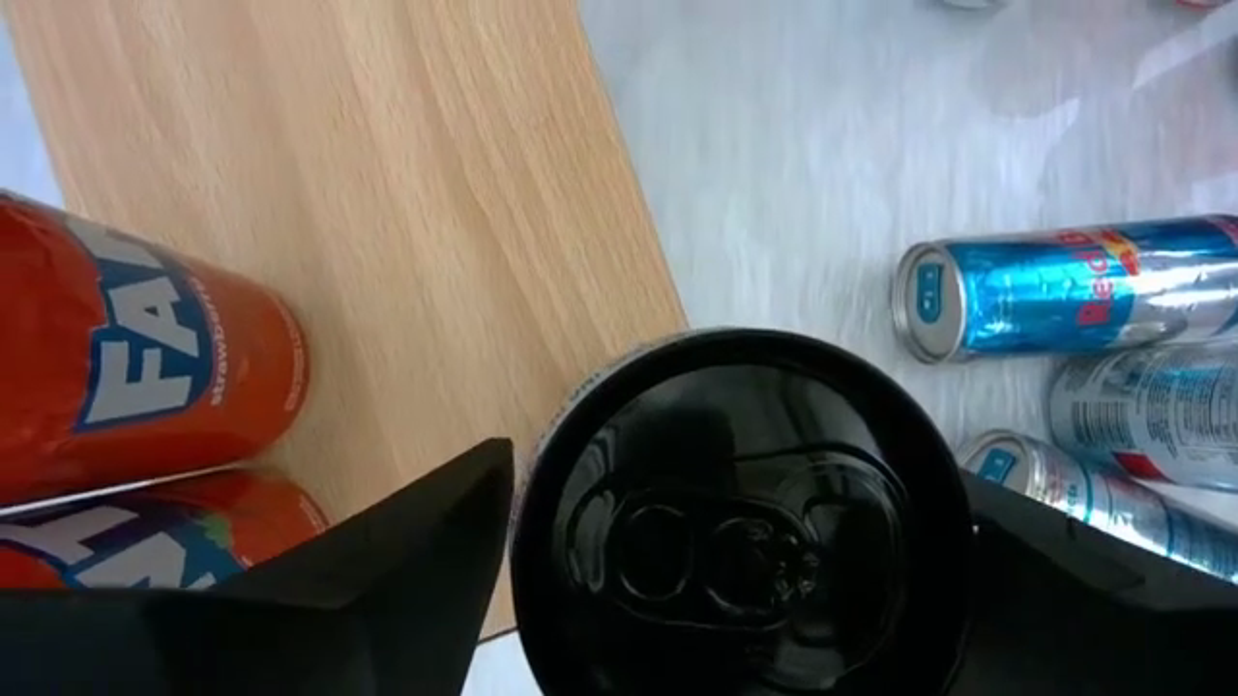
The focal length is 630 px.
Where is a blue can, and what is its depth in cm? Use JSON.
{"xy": [1111, 287], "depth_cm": 23.8}
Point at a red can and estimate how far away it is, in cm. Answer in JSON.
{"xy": [151, 354], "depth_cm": 13.0}
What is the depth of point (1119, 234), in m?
0.247
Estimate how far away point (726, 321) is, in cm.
27.8
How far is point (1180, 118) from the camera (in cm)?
30.1
